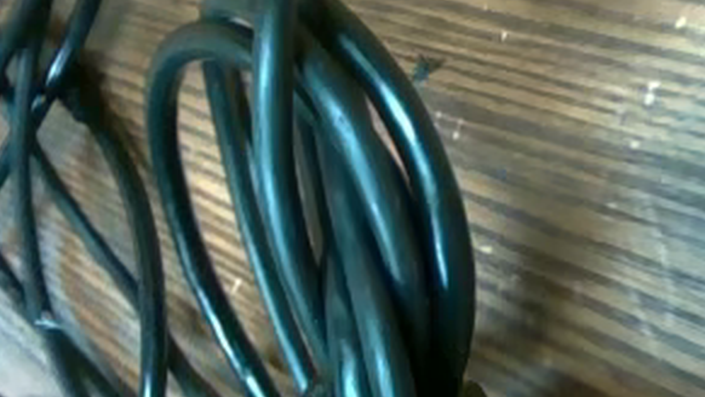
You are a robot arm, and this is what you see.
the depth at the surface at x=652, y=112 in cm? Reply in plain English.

Maybe 10.4cm.

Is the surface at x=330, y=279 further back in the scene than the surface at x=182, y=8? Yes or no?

no

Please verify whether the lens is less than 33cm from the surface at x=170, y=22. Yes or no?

yes

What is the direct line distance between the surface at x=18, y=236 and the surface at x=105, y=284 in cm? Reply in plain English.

Best guess: 3.7cm.

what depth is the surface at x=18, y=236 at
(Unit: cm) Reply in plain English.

It's 20.6cm away.

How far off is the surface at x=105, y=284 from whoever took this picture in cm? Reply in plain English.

Approximately 18.4cm.

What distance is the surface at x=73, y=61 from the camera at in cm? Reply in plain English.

Roughly 18.7cm.

